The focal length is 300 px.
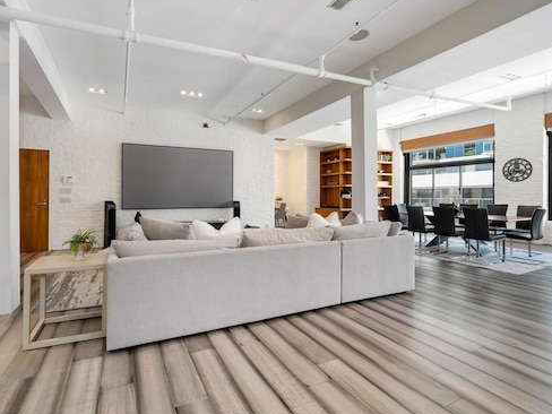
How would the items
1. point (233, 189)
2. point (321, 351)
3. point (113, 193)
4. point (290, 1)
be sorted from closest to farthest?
point (321, 351)
point (290, 1)
point (113, 193)
point (233, 189)

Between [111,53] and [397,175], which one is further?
[397,175]

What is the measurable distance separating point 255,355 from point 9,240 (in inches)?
97.3

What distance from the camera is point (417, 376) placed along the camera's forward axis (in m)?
1.91

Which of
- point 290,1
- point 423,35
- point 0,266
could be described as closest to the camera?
point 0,266

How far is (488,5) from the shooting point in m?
3.38

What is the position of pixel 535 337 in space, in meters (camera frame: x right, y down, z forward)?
(1.98, 1.01, 2.49)

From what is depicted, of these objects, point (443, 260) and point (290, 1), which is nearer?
point (290, 1)

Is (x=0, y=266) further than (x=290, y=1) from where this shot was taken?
No

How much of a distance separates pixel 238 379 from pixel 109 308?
100 centimetres

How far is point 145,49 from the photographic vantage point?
411cm

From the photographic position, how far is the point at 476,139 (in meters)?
8.19

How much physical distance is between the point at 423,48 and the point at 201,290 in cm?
403

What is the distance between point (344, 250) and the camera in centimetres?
306

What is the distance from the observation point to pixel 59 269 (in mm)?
2070

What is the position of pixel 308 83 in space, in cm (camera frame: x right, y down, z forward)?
(56, -228, 558)

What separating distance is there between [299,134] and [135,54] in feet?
15.3

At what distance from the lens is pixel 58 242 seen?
19.4ft

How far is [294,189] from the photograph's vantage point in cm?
1073

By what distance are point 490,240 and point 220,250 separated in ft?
16.2

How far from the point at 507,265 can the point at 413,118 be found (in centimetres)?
499

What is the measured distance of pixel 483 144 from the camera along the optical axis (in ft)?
27.7

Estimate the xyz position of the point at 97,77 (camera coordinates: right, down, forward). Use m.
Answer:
(-3.08, -2.22, 4.91)
